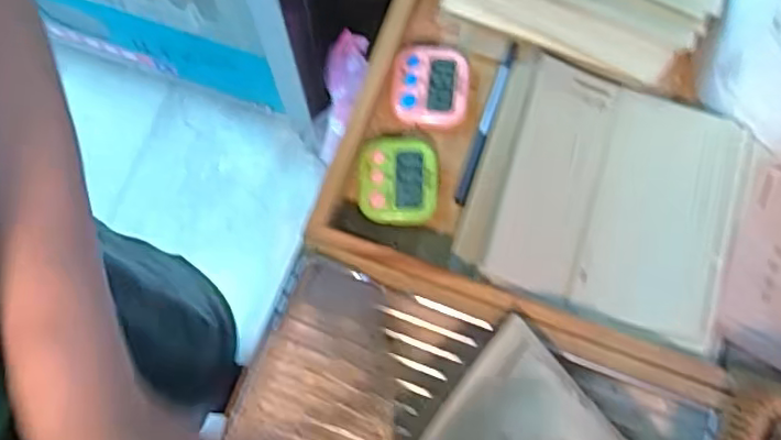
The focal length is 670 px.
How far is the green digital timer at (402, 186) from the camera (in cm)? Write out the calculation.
Endpoints: (397, 135), (397, 226)
Real size ≈ 7.0 cm
Size in the image = 226 - 135 = 91 px
Depth = focal length * real size / size in the image = 670 * 7.0 / 91 = 51.5 cm
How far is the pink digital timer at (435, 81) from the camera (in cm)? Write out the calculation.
Endpoints: (430, 44), (430, 128)
Real size ≈ 6.7 cm
Size in the image = 128 - 44 = 84 px
Depth = focal length * real size / size in the image = 670 * 6.7 / 84 = 53.4 cm
